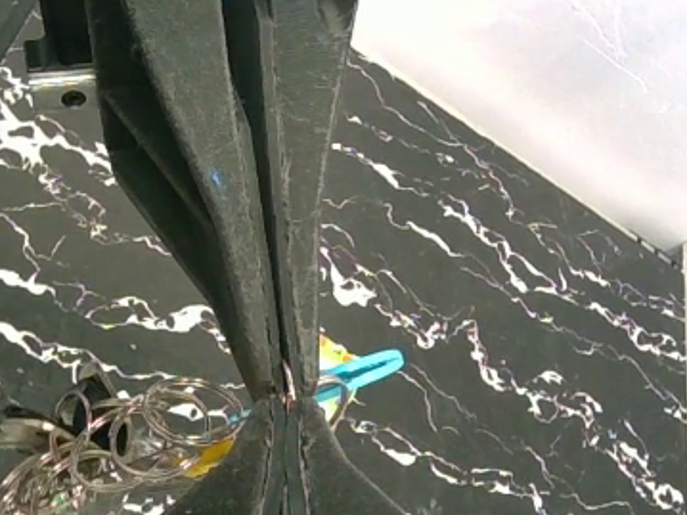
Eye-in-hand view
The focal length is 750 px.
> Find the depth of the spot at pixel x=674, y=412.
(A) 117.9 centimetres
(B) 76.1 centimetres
(B) 76.1 centimetres
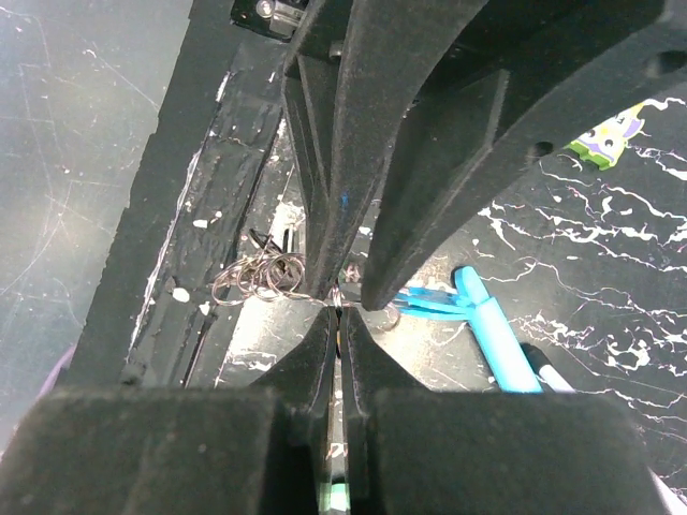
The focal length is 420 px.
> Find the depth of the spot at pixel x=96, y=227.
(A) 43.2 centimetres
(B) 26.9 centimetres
(A) 43.2 centimetres
